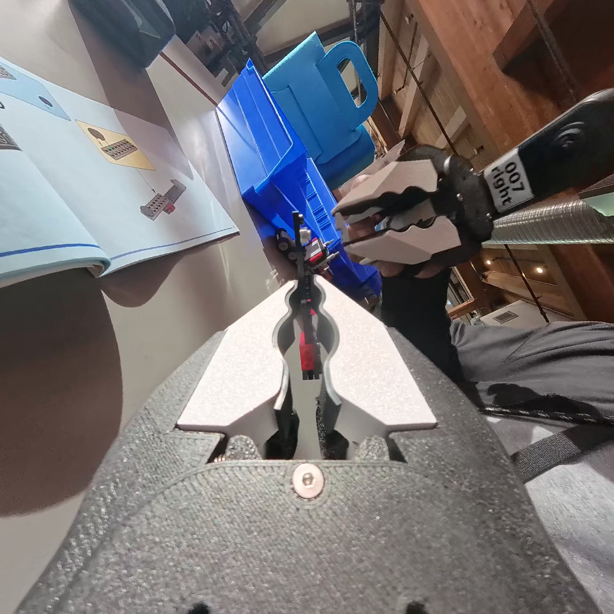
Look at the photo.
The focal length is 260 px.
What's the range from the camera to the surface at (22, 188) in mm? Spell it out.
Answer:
ninety-four millimetres
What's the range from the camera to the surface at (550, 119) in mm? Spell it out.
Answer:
two thousand nine hundred forty millimetres
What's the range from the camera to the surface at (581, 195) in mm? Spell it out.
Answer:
one thousand nine hundred three millimetres
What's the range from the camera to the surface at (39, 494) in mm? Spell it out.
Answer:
eighty millimetres
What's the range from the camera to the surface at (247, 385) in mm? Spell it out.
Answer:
seventy-four millimetres
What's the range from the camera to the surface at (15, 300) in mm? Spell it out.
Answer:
ninety-eight millimetres
